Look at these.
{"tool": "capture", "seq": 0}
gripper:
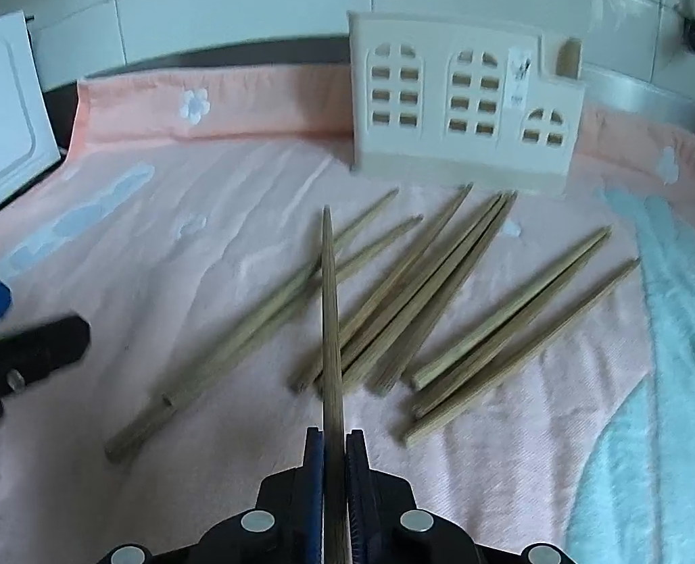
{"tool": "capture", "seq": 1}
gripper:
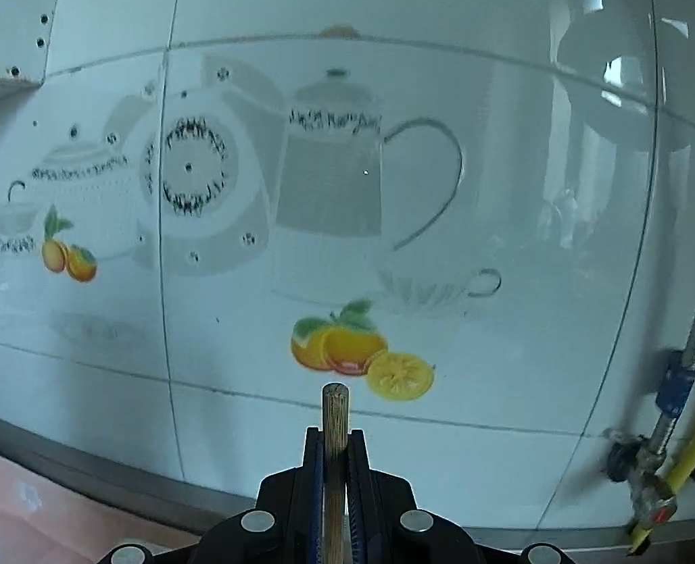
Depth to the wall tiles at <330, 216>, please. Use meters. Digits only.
0.255
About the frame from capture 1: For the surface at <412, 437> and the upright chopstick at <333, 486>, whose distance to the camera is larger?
surface at <412, 437>
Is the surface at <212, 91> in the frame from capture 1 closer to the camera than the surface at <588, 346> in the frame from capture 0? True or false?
false
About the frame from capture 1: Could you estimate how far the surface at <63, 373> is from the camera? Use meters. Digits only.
0.315
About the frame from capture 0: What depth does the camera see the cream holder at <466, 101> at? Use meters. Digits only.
0.295
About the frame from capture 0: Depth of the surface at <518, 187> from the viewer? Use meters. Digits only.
0.329
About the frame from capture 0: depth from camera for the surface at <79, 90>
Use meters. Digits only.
0.415
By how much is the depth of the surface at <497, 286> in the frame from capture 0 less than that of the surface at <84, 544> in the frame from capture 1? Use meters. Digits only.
0.079
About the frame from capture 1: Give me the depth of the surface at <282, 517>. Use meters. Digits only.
0.076
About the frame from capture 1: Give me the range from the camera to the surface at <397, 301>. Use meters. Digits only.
0.264
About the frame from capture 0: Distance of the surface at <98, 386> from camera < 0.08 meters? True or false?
false
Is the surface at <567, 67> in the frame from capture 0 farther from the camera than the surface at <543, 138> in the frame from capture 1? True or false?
true
